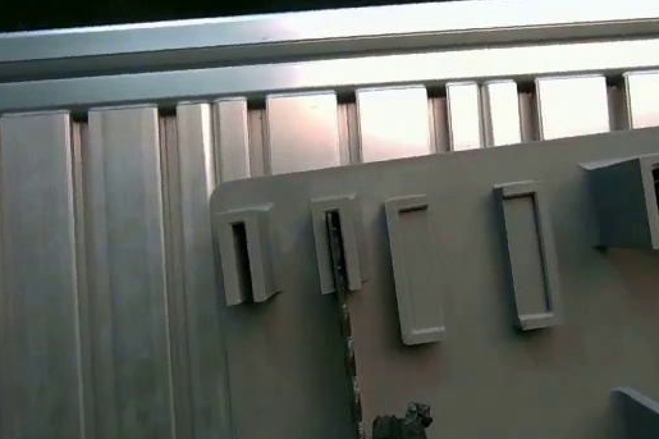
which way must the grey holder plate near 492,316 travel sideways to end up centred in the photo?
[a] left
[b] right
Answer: a
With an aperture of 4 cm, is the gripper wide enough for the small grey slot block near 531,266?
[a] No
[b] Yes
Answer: b
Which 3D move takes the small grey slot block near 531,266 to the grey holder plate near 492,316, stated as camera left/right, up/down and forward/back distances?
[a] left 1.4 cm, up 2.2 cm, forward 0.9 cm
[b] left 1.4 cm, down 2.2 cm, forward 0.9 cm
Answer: b
